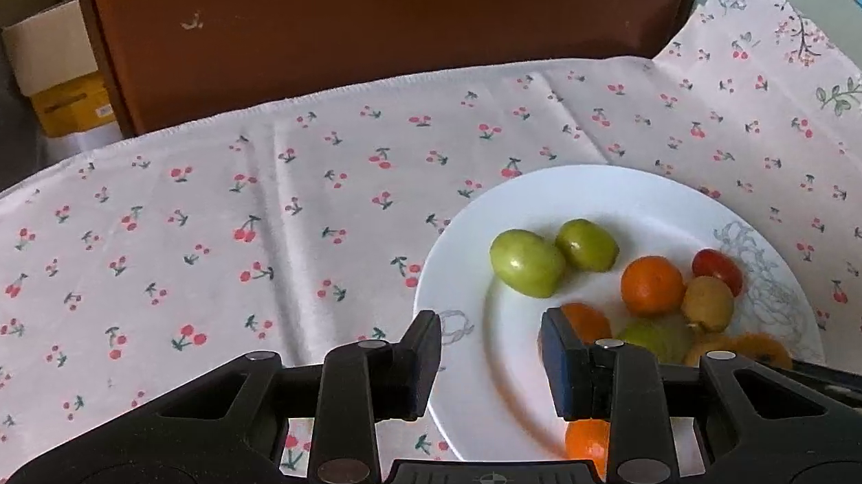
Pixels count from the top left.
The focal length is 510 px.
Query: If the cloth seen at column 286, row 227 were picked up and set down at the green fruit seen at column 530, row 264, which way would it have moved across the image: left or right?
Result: right
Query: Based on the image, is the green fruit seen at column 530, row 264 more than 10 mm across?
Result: yep
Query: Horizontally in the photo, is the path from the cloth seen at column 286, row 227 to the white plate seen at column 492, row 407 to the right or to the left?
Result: right
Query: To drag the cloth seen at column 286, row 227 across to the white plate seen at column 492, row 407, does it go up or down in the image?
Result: down
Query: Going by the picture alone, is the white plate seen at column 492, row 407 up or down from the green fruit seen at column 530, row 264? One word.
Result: down
